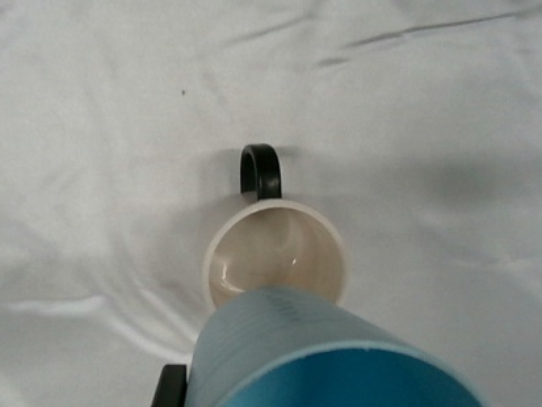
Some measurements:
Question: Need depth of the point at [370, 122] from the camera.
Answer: about 40.9 centimetres

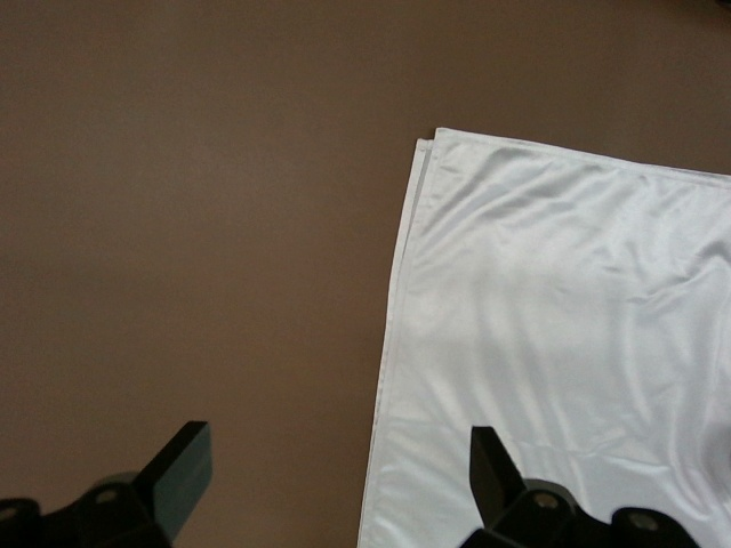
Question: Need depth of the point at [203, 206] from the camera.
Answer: about 49.4 centimetres

